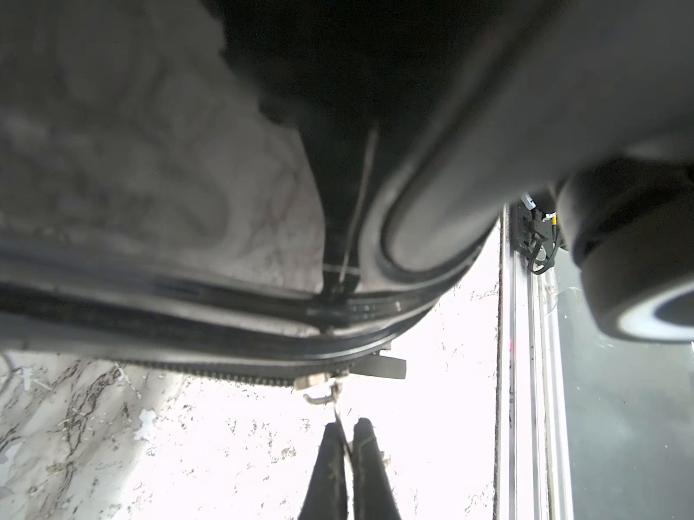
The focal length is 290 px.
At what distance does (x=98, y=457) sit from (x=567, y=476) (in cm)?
39.9

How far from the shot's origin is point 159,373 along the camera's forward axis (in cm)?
17.6

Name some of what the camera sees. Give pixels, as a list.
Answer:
- slider (315, 382)
- zippers (212, 373)

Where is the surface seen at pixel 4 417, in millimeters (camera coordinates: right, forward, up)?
(-174, 141, -75)

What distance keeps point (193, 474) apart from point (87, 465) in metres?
0.05

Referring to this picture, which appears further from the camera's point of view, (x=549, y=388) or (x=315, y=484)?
(x=549, y=388)

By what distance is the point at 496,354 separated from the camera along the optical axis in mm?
317

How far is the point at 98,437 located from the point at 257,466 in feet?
0.30

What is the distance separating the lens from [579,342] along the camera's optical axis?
0.39m

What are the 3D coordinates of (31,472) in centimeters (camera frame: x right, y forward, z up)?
(-15.8, 13.9, -9.9)

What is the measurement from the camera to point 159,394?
173mm

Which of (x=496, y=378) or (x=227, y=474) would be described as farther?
(x=496, y=378)

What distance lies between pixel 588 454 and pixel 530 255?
21.9 centimetres

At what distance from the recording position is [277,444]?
19.2cm

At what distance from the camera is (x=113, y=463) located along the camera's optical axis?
15.4 centimetres

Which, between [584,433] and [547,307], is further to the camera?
[547,307]

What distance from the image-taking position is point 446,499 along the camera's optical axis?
23.4cm

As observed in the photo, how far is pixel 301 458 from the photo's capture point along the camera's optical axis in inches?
7.71
